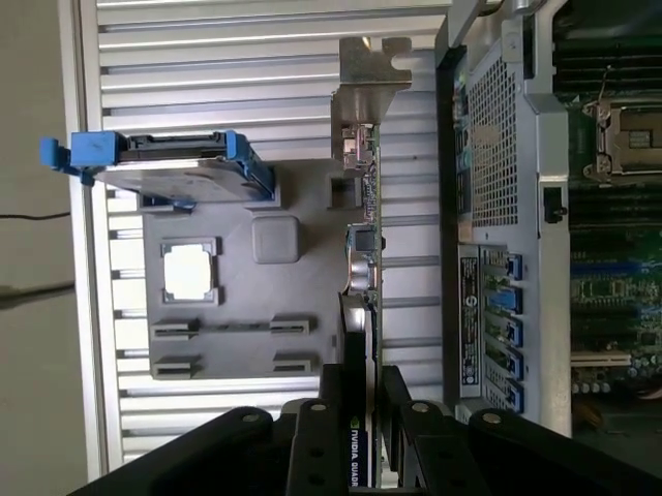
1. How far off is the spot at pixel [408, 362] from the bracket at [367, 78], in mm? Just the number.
314
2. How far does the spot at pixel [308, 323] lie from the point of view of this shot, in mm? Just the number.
369
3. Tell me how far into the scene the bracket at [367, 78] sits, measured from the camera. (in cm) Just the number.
13.7
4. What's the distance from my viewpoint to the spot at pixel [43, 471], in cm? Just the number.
131.4
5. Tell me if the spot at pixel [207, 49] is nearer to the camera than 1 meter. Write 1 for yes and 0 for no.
1
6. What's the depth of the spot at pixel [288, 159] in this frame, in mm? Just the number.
386
